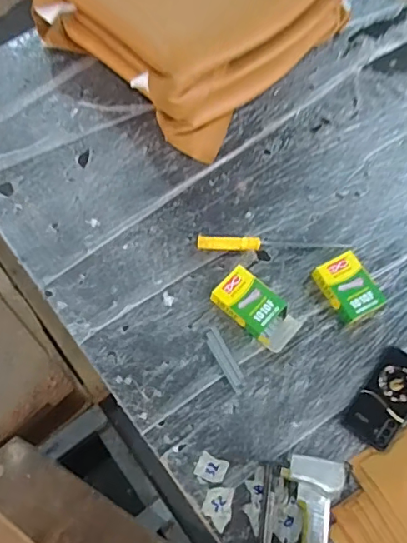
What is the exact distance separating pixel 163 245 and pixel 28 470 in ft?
2.367

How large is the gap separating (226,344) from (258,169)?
36.2 cm

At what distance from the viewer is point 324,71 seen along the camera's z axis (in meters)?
1.092

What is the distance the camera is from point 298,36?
39.99 inches

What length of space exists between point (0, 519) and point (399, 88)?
107.3cm

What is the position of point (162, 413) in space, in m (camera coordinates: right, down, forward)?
(-0.069, 0.235, 0.817)

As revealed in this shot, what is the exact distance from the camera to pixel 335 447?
2.690ft

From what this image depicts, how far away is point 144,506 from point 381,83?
122.0cm

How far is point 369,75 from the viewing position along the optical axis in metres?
1.094

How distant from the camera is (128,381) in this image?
2.728 feet

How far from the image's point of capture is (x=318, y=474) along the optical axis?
77.2 centimetres

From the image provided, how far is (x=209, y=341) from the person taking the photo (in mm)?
868

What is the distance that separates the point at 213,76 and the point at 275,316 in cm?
45.9

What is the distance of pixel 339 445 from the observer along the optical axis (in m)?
0.821

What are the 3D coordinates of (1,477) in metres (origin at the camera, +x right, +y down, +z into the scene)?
(-0.508, 0.520, 1.204)

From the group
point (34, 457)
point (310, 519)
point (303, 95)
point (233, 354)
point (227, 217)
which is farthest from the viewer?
point (34, 457)

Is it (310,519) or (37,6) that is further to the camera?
(37,6)

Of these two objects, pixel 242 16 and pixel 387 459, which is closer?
pixel 387 459

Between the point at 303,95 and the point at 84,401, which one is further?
the point at 84,401

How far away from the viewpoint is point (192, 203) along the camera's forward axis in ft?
3.140

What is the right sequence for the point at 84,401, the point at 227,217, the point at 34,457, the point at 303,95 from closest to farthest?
the point at 227,217 → the point at 303,95 → the point at 34,457 → the point at 84,401

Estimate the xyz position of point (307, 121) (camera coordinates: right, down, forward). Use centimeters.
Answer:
(21.1, -31.0, 104.3)

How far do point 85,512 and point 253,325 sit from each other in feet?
2.309
